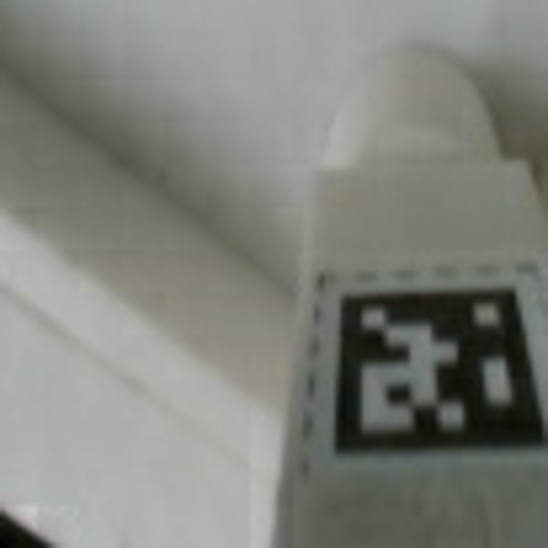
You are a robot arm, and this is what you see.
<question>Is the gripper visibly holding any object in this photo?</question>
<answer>No, no object can be seen held in the gripper.</answer>
<question>What's the straight distance from point (401, 2) over to the spot at (433, 412)? I need it in inches. Leave out the unit.</question>
<answer>2.9</answer>
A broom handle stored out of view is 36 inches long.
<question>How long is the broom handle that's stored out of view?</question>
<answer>36 inches</answer>
<question>Please report the distance between the lens and the spot at (433, 412). I need it in inches. Leave out the unit.</question>
<answer>3.0</answer>
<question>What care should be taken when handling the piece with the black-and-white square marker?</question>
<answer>Avoid covering, scratching or smudging the printed marker so that a camera can still read it.</answer>
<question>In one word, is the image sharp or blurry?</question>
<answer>Blurry</answer>
